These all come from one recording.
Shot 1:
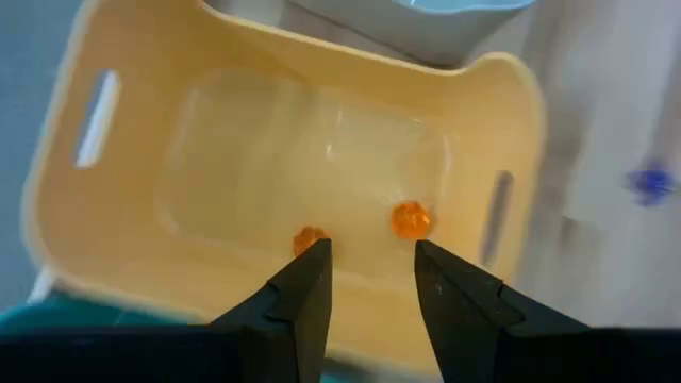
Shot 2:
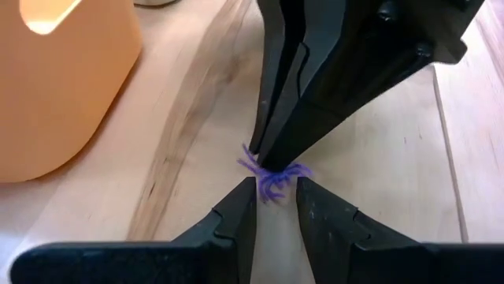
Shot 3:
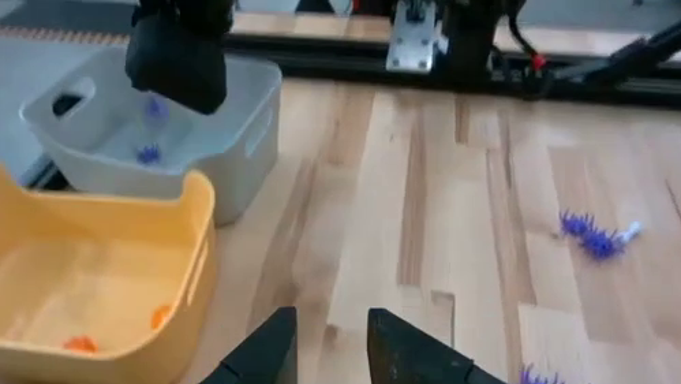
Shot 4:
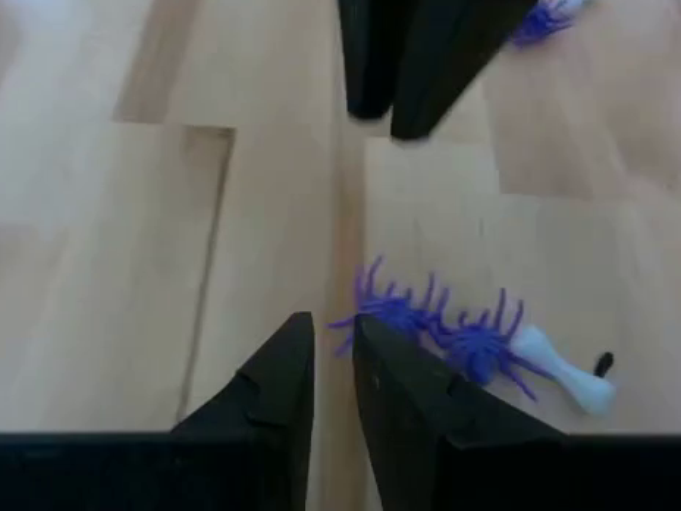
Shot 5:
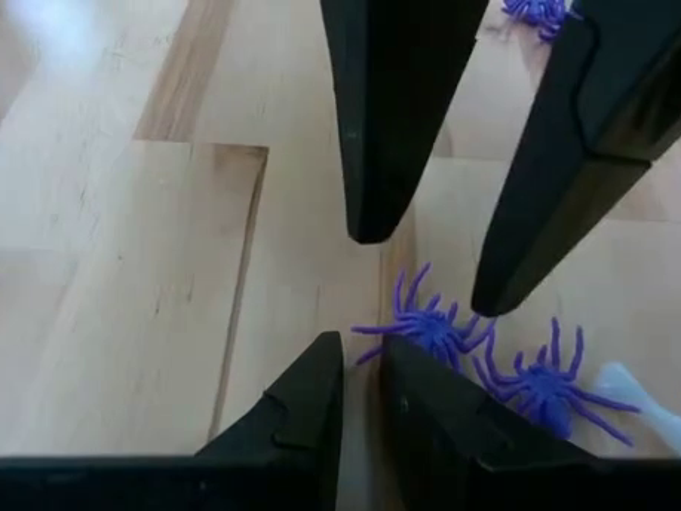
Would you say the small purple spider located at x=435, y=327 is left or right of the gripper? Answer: Right
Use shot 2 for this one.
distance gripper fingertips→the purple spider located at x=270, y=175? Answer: 0.3 in
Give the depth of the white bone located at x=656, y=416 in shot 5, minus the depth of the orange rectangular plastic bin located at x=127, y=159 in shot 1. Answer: -3.2 in
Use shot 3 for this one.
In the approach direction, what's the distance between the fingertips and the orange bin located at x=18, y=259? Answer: 9.1 in
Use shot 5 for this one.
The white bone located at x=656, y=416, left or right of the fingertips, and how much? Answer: 2.4 in to the right
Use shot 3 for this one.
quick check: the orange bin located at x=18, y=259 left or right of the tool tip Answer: Left
